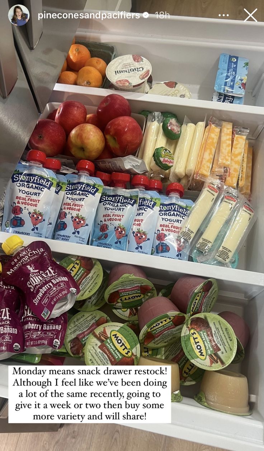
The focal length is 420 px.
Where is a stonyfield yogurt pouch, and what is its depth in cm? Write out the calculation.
Position in the image: (79, 205)
Edges: (70, 241), (90, 161)
Size in the image = √((90 − 70)² + (241 − 161)²) = 82 px
Real size ≈ 13.4 cm
Distance = focal length × real size ÷ size in the image = 420 × 13.4 ÷ 82 = 68.6 cm
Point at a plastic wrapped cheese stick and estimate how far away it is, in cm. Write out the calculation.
Position in the image: (199, 212)
Edges: (179, 247), (216, 181)
Size in the image = √((216 − 179)² + (247 − 181)²) = 76 px
Real size ≈ 12.4 cm
Distance = focal length × real size ÷ size in the image = 420 × 12.4 ÷ 76 = 68.5 cm
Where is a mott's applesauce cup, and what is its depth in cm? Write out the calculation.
Position in the image: (209, 341)
Edges: (190, 316), (227, 365)
Size in the image = √((227 − 190)² + (365 − 316)²) = 61 px
Real size ≈ 8.3 cm
Distance = focal length × real size ÷ size in the image = 420 × 8.3 ÷ 61 = 57.1 cm
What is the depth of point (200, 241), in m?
0.666
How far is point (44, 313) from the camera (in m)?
0.534
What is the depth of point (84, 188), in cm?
68.2
